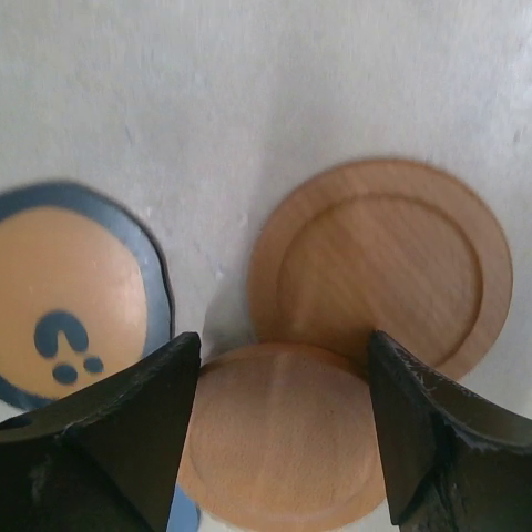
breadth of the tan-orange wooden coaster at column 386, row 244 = 9 centimeters
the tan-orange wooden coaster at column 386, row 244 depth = 14 centimeters
